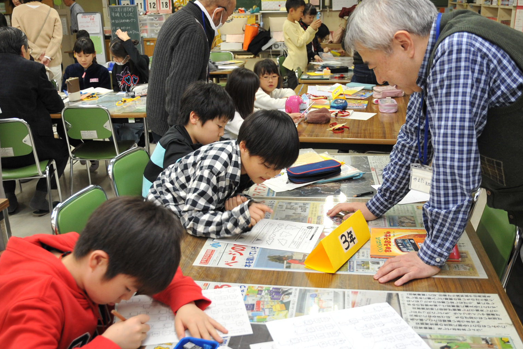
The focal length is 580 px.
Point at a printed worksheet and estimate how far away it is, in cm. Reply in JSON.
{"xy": [165, 316], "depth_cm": 130.4}
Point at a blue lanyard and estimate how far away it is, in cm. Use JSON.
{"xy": [421, 105], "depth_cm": 154.1}
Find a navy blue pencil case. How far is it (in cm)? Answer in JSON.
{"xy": [314, 171], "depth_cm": 203.3}
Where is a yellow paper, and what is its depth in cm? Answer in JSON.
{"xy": [339, 244], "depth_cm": 147.2}
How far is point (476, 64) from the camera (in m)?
1.271
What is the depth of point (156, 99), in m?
2.745
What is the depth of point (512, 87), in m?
1.293
